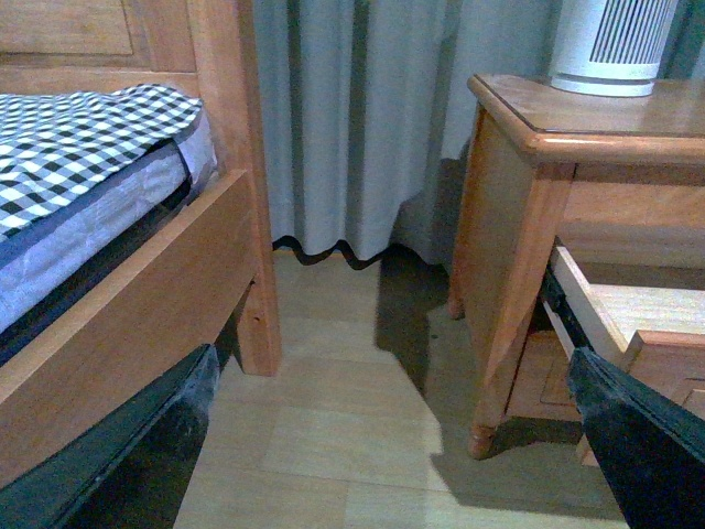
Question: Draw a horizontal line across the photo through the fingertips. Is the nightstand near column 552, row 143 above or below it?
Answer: above

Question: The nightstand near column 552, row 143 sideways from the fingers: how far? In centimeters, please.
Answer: right: 17.0

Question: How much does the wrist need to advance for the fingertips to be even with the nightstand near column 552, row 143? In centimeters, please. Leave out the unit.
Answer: 31.6

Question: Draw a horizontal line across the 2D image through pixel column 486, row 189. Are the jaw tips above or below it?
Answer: below

